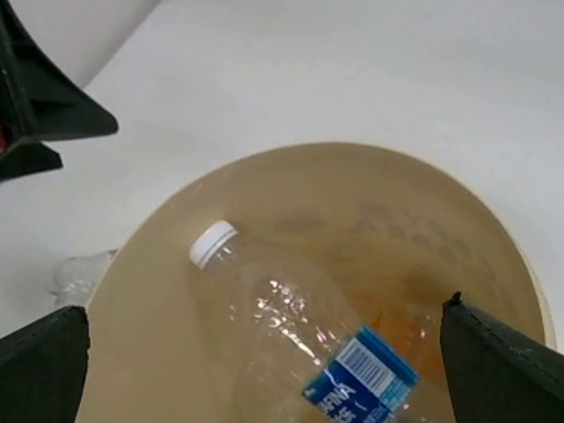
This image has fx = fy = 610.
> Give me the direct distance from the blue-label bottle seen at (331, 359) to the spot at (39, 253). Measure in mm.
I'd say 496 millimetres.
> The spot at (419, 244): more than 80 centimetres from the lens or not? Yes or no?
no
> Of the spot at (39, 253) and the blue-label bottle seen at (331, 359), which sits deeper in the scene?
That's the spot at (39, 253).
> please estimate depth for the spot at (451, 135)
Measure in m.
Maybe 0.611 metres.
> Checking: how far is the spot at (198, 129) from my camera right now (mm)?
Somewhere near 736 millimetres.
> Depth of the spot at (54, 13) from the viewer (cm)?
Roughly 81.7 centimetres.
